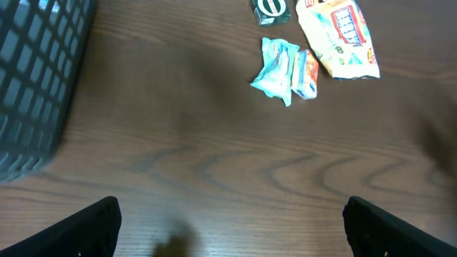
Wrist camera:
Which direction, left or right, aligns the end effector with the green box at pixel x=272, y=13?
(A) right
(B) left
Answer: A
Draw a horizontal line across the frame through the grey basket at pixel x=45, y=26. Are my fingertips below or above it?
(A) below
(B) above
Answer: A
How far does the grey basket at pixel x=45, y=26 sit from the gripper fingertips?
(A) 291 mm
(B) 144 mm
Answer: A
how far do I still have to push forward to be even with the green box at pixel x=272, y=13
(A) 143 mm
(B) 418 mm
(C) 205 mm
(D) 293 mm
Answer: B
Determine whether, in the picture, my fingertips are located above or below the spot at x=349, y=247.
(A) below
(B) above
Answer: B
